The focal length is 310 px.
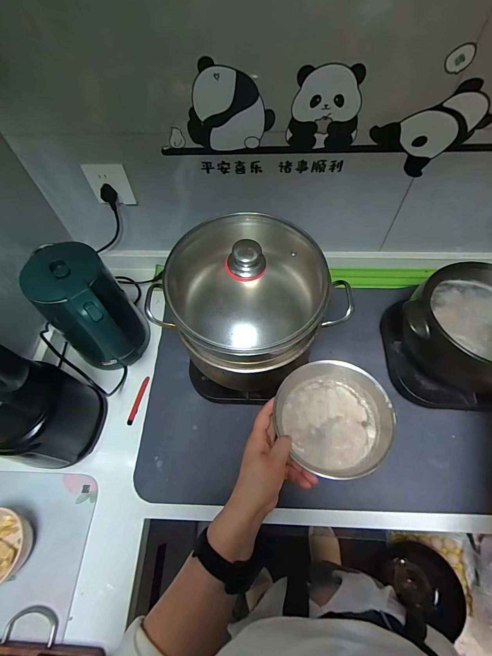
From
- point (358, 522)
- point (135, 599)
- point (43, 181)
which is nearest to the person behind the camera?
point (135, 599)

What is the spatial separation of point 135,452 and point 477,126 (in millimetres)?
855

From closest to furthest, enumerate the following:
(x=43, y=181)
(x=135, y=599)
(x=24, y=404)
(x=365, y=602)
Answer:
1. (x=365, y=602)
2. (x=24, y=404)
3. (x=135, y=599)
4. (x=43, y=181)

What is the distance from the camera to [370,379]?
465 mm

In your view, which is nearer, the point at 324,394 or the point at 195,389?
the point at 324,394

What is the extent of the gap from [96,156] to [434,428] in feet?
2.794

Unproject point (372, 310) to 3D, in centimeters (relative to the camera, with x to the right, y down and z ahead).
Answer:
(31.1, -4.4, 76.8)

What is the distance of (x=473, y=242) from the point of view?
2.730 ft

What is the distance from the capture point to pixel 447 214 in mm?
718

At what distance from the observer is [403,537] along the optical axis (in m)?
1.208

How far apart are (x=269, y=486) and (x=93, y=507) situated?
0.382 meters

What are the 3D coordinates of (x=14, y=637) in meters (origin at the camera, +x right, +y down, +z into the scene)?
(-0.352, 0.471, 0.474)

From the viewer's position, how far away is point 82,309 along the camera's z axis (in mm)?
497

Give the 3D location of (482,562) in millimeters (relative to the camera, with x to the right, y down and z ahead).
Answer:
(831, 824, 1094)

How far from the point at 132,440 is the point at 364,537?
3.575 ft

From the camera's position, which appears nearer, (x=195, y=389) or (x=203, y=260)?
(x=203, y=260)

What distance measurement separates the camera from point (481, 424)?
2.005 ft

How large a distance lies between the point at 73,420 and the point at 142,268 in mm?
475

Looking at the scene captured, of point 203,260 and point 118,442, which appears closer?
point 203,260

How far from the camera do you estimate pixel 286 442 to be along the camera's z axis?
41.5 centimetres

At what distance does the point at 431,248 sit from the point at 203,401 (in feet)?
2.181

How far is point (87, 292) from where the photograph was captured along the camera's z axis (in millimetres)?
503

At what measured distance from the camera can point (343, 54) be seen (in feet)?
3.346
